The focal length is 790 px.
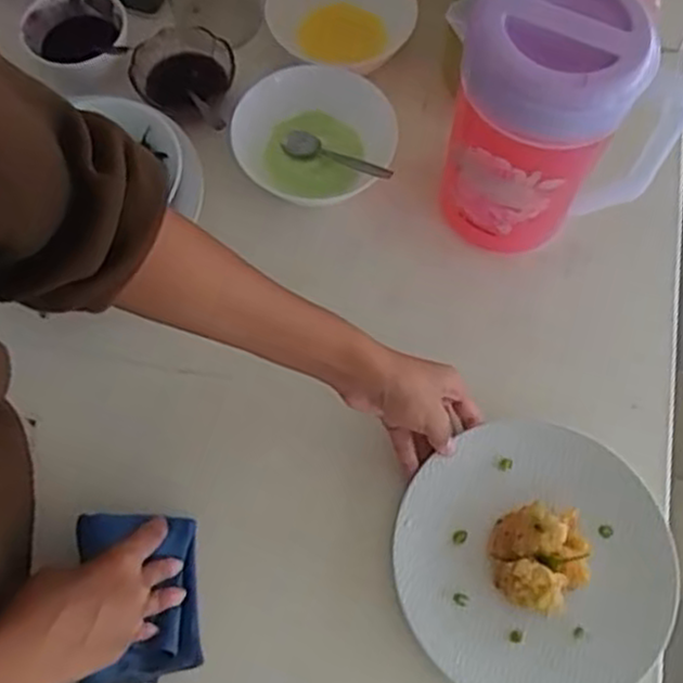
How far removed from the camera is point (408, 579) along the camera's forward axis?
0.596m

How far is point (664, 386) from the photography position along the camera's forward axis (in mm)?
652

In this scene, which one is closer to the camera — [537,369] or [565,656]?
[565,656]

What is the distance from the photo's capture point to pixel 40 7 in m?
0.787

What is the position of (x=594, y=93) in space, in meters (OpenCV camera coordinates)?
(0.165, -0.161, 0.505)

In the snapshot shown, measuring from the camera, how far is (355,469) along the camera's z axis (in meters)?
0.631

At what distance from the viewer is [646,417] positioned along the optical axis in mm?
655

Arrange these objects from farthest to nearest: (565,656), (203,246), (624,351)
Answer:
1. (624,351)
2. (565,656)
3. (203,246)

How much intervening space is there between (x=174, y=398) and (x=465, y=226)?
29.1 cm

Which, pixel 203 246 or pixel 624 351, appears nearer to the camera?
pixel 203 246

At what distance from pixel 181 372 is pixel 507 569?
0.989 ft

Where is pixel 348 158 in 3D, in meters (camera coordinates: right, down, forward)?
(0.007, -0.167, 0.713)

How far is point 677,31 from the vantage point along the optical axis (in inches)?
30.27

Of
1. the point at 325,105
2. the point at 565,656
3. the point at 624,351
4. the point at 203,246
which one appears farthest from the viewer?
the point at 325,105

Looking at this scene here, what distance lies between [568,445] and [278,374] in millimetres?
239

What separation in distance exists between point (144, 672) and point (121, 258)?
0.305 m

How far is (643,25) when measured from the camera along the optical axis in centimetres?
51.7

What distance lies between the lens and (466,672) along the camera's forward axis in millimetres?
572

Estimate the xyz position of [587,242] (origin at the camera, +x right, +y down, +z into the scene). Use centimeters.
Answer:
(22.3, -9.0, 71.0)

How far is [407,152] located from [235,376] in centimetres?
27.3

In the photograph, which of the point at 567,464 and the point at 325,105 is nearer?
the point at 567,464

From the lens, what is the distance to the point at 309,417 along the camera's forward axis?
25.47 inches

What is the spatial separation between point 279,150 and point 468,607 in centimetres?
43.5
